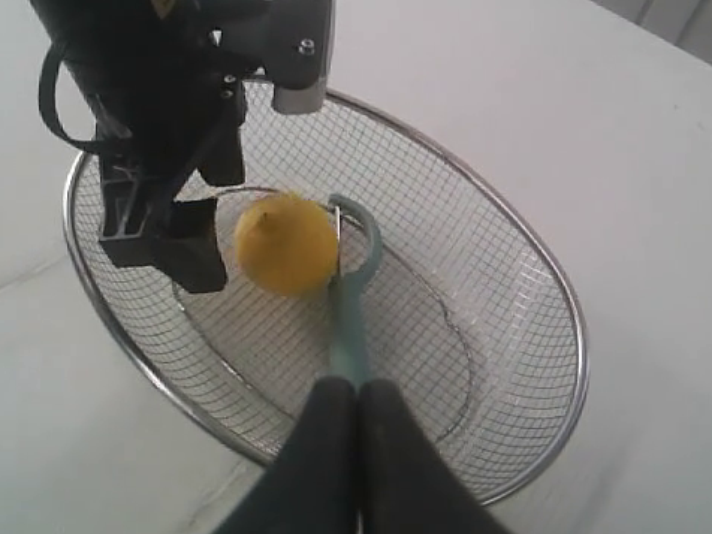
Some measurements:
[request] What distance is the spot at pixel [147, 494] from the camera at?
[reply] ~15.3 in
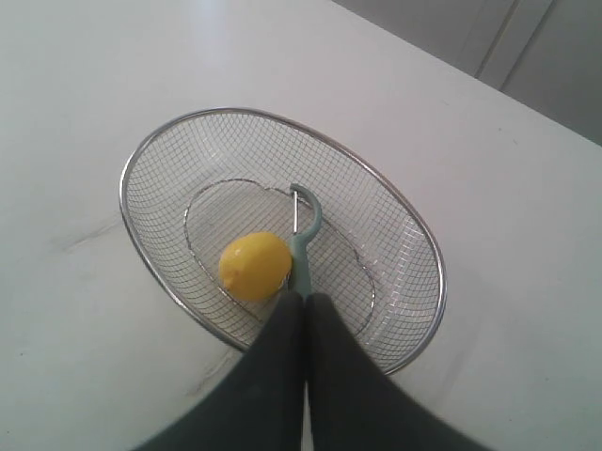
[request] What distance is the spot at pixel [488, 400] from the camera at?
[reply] ~15.7 in
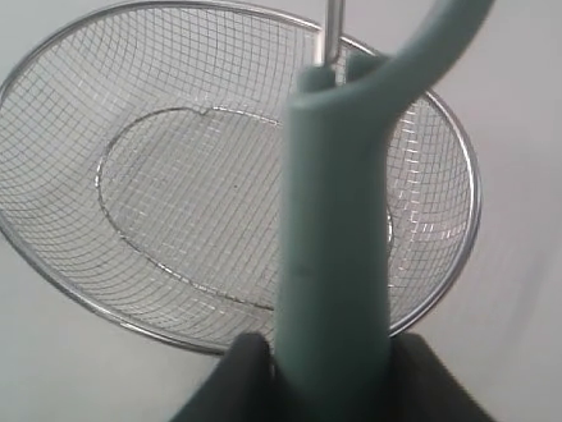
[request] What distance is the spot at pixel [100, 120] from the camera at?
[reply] ~18.1 in
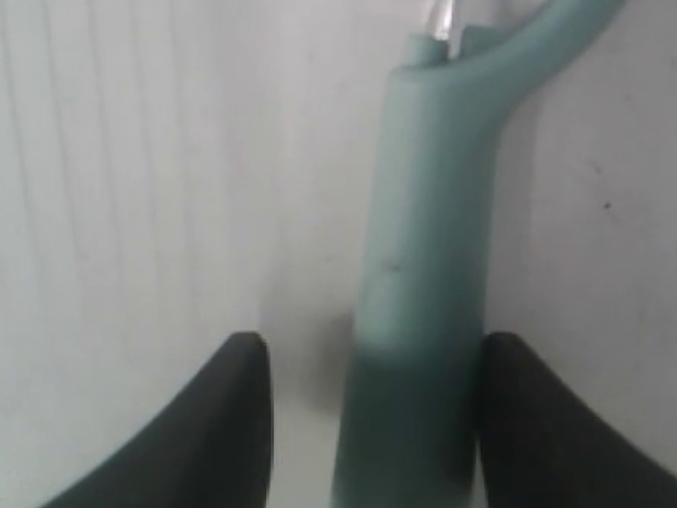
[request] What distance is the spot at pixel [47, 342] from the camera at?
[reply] ~5.0 in
